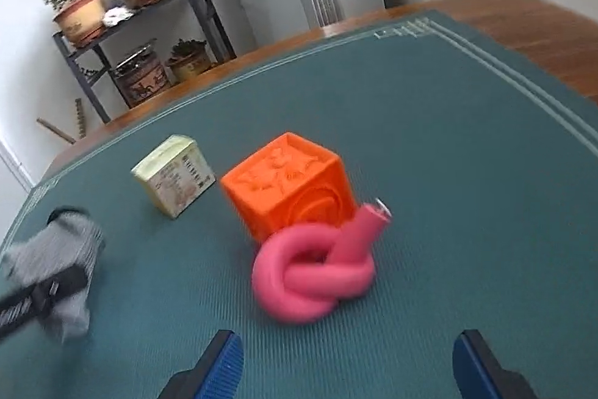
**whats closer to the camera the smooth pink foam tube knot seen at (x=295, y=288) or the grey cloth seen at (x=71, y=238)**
The smooth pink foam tube knot.

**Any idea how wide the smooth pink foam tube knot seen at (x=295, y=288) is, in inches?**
Approximately 1.7 in.

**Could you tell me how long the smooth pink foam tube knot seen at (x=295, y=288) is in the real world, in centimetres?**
Approximately 6.0 cm.

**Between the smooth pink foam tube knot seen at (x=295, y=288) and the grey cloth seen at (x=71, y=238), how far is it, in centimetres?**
Approximately 18.3 cm.

